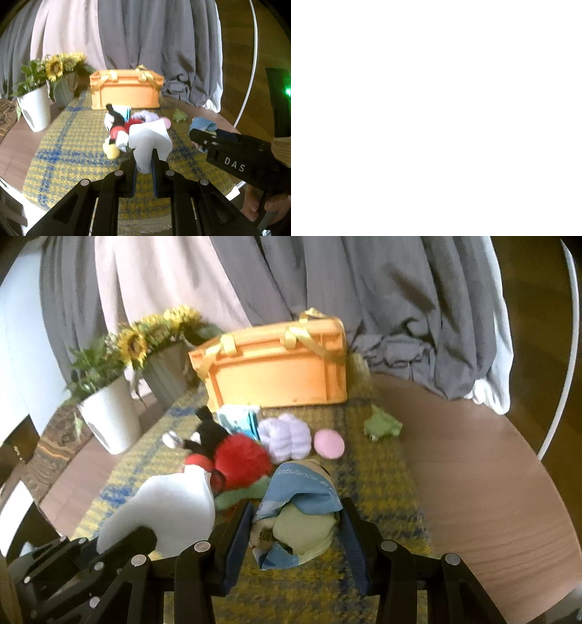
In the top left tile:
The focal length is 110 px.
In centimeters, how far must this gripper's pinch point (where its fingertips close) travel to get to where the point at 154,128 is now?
3.3

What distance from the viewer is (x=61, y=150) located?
230 mm

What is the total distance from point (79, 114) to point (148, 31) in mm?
521

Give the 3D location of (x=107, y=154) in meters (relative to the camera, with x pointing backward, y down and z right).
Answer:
(-0.202, 0.059, -0.070)

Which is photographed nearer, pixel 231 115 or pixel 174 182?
pixel 174 182

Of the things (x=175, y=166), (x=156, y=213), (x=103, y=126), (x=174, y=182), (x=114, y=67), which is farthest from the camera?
(x=114, y=67)

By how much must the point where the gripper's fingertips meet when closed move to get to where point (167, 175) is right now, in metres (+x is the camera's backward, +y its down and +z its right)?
(0.061, 0.001, 0.016)

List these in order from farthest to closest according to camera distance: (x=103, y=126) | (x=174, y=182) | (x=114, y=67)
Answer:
(x=114, y=67), (x=103, y=126), (x=174, y=182)

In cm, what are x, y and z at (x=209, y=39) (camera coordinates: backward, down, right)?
(-37.3, -43.0, 33.0)

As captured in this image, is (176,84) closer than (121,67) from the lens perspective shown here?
No

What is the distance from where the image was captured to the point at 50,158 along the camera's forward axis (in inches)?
7.90

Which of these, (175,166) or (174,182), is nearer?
(174,182)

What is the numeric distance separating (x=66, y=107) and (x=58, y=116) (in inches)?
3.50

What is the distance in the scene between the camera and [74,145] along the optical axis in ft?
0.840

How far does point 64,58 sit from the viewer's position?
310mm

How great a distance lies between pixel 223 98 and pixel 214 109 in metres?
0.090

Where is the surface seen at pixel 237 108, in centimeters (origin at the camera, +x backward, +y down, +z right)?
(-41.4, -7.3, 47.4)

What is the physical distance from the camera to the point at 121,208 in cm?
14.8

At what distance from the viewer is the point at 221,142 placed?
10.3 centimetres

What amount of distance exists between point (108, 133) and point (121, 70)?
36.1cm

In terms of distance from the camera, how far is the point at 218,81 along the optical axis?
19.78 inches

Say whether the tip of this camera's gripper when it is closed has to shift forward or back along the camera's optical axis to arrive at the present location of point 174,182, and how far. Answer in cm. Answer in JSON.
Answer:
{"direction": "back", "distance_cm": 6.8}

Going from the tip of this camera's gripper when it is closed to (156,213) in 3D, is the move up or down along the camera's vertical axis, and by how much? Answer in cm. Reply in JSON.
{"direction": "down", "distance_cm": 12.2}

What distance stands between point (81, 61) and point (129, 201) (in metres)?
0.592

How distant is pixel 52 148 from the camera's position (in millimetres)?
226

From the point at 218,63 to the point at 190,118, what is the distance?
1.215 feet

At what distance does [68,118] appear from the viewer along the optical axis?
355 millimetres
